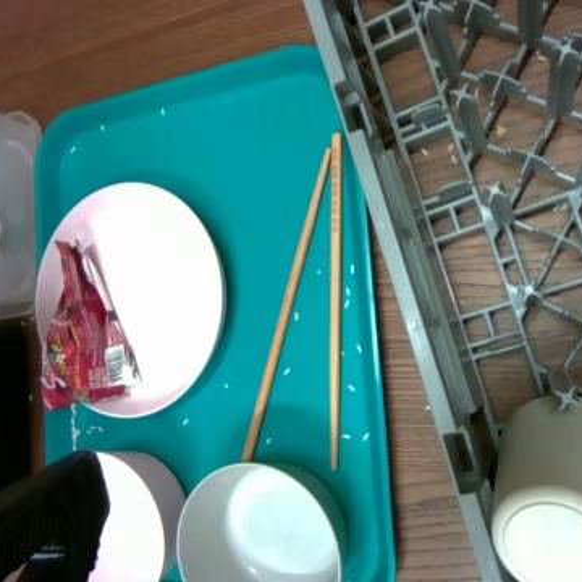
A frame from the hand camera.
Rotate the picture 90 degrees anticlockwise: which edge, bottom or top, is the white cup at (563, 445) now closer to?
top

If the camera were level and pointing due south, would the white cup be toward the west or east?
west

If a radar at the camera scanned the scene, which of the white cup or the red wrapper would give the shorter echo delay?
the white cup

